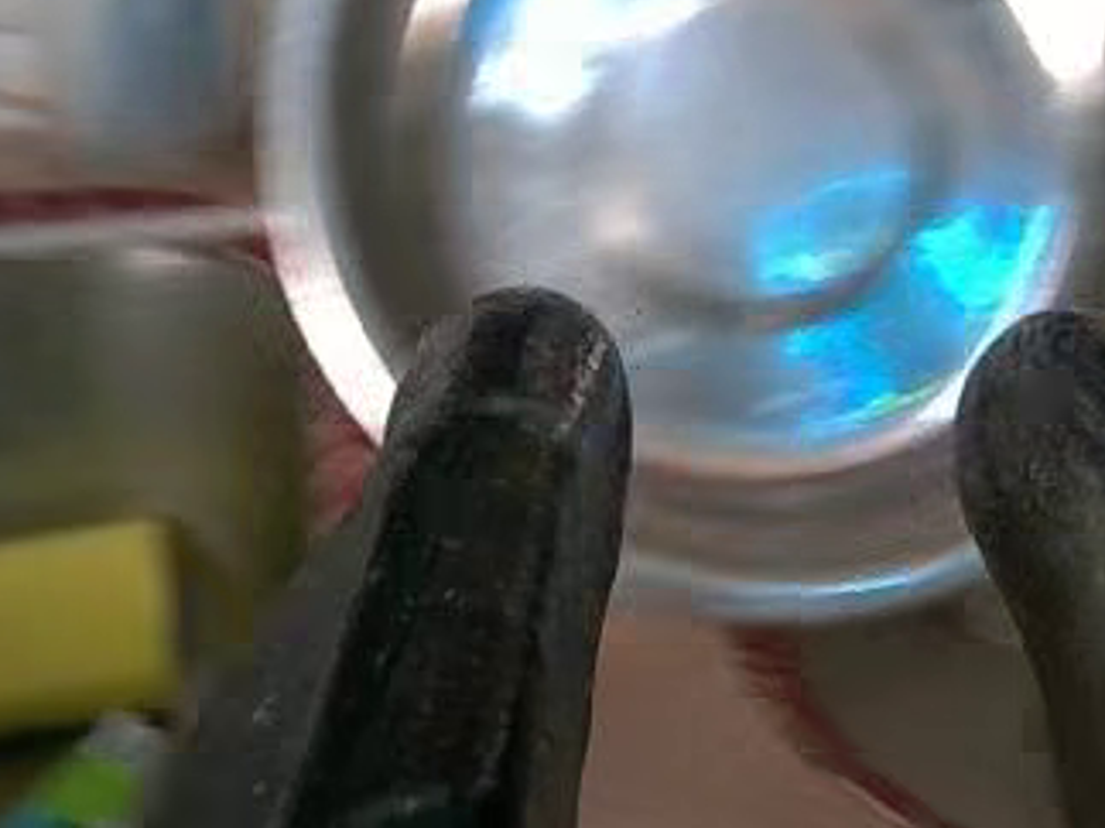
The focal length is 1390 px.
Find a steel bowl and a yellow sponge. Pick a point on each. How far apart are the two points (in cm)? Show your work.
Steel bowl: pixel (703, 18), depth ≈ 20.2 cm
Yellow sponge: pixel (25, 634), depth ≈ 44.0 cm
Gap in the image plane ≈ 26.7 cm
Depth gap = 44.0 − 20.2 = 23.8 cm
Total distance = √(gap in the image plane² + depth gap²) = √(26.7² + 23.8²) = 35.8 cm
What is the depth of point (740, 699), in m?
0.26
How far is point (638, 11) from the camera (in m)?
0.20
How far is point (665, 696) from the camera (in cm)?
26.2
